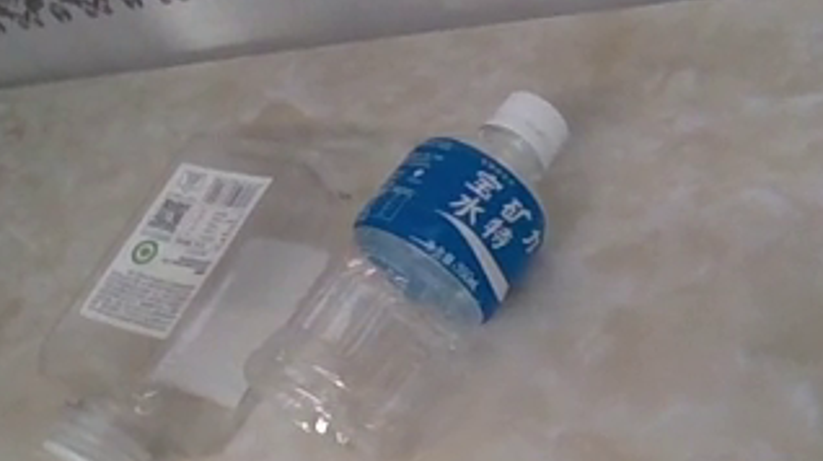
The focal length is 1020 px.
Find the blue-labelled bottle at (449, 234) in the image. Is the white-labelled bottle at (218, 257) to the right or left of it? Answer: Left.
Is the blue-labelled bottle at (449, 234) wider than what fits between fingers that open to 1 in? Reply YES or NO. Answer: YES.
